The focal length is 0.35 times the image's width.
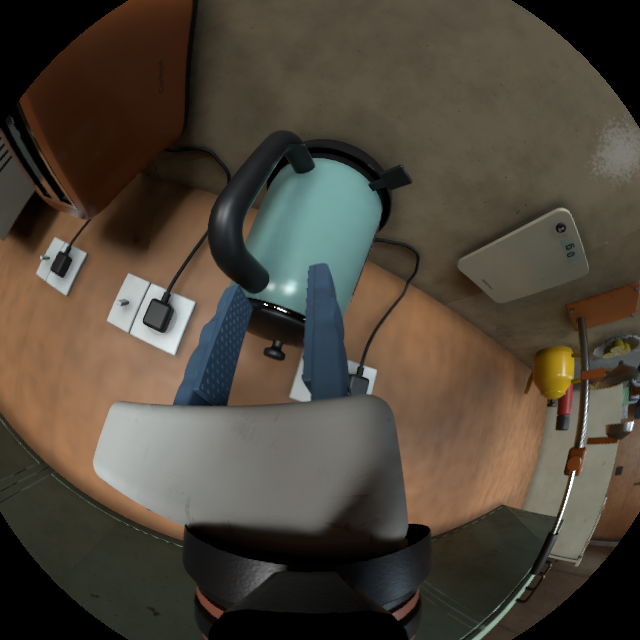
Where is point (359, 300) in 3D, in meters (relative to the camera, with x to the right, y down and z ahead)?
(0.071, -0.035, 0.398)

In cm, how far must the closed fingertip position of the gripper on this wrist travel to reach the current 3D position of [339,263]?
7.0

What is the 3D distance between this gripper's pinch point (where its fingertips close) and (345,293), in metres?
0.08

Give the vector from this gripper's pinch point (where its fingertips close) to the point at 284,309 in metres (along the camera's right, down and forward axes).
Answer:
(-0.023, 0.016, 0.036)

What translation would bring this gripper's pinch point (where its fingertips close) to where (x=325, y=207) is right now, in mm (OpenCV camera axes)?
(10, -81, 58)

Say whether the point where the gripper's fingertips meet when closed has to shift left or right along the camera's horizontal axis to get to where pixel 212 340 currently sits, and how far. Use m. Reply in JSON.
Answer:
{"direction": "left", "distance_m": 0.048}

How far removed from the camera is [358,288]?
40.3cm

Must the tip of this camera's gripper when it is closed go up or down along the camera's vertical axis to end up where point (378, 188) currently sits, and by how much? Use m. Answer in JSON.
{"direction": "up", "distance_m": 0.126}

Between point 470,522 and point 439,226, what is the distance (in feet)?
2.79

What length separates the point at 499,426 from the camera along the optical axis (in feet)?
1.67

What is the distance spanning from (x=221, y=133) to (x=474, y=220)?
374 millimetres

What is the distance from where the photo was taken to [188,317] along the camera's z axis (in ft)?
0.93

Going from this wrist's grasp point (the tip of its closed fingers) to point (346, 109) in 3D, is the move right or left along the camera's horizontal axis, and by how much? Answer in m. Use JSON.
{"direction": "right", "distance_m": 0.033}

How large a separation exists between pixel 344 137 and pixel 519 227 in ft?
0.88

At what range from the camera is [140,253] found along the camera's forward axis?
275 millimetres

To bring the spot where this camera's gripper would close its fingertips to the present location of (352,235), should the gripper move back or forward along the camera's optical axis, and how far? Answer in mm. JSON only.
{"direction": "forward", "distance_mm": 70}

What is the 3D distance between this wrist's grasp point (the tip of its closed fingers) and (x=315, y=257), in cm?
5.6

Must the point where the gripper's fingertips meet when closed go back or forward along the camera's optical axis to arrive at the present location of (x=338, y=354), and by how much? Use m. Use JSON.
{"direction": "back", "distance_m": 0.058}

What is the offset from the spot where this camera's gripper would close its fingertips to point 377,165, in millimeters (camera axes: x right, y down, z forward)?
(73, -161, 84)

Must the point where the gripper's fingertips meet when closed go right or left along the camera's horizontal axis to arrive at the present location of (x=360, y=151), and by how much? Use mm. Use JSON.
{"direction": "right", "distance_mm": 52}
